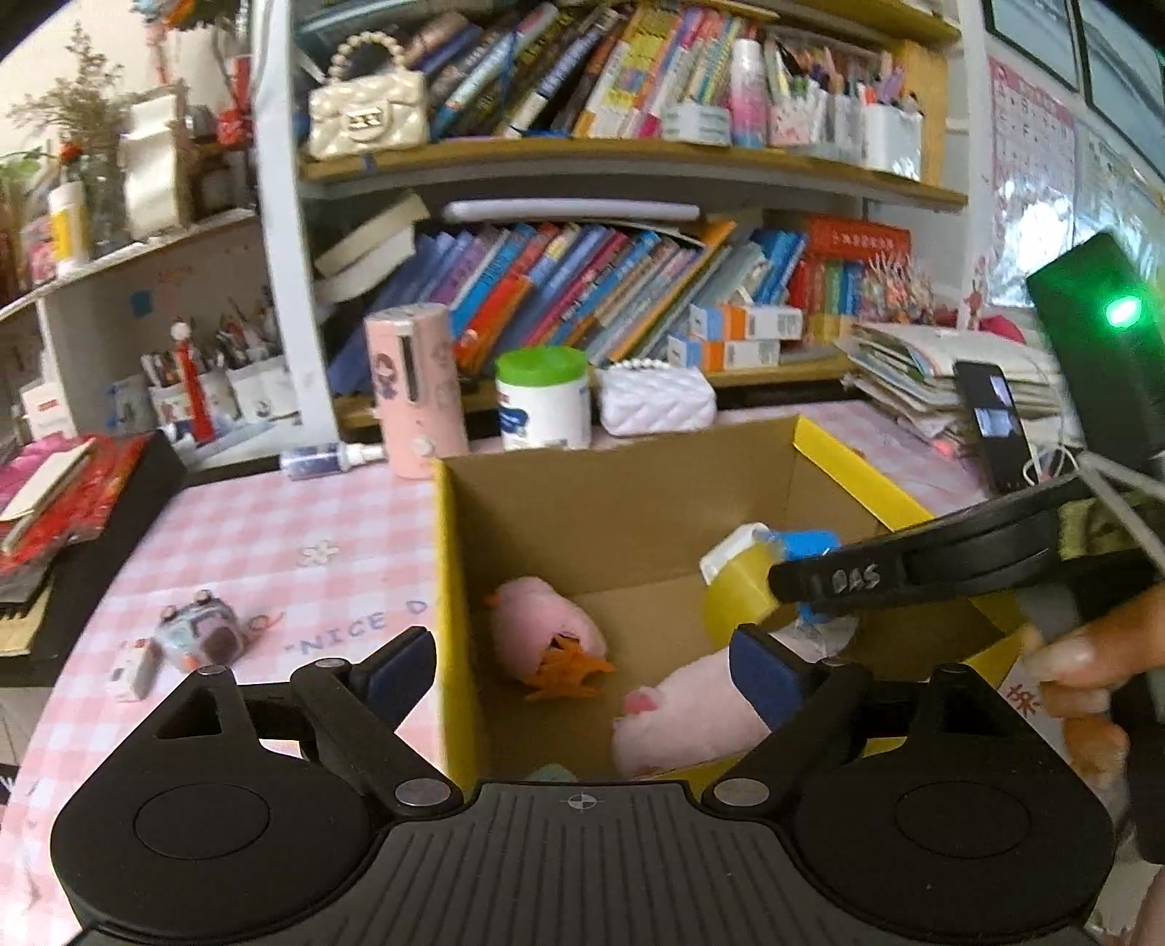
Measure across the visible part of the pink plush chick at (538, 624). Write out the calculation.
Real size ≈ 5.2 cm
Opposite edges: (493, 636), (585, 612)
Apparent size = √((585 − 493)² + (636 − 612)²) = 95 px
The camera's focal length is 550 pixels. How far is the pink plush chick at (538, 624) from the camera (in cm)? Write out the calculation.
Distance = focal length × real size / apparent size = 550 × 5.2 / 95 = 30.1 cm
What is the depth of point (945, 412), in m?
0.522
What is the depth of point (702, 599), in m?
0.362
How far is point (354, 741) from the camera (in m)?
0.069
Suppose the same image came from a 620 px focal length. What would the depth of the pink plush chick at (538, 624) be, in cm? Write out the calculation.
Distance = focal length × real size / apparent size = 620 × 5.2 / 95 = 33.9 cm
